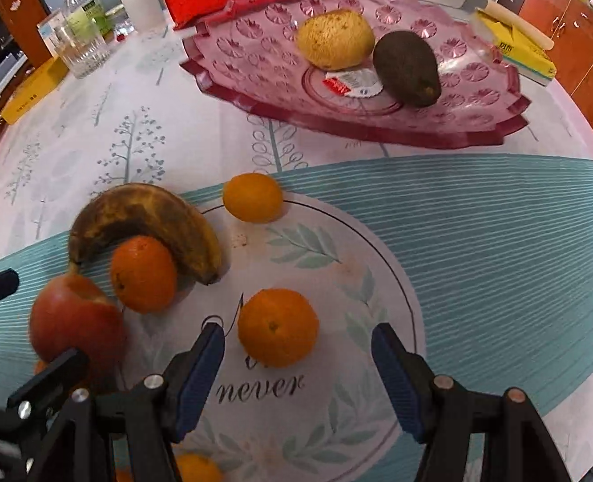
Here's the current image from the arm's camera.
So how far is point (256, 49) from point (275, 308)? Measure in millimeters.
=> Just about 226 millimeters.
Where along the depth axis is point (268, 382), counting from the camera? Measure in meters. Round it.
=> Around 0.14 meters.
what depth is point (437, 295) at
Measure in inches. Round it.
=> Its depth is about 6 inches.
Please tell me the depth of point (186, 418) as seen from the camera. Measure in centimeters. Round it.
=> About 6 centimeters from the camera.
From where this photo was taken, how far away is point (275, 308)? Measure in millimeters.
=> Its depth is about 121 millimeters.
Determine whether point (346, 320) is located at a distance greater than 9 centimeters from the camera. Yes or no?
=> yes
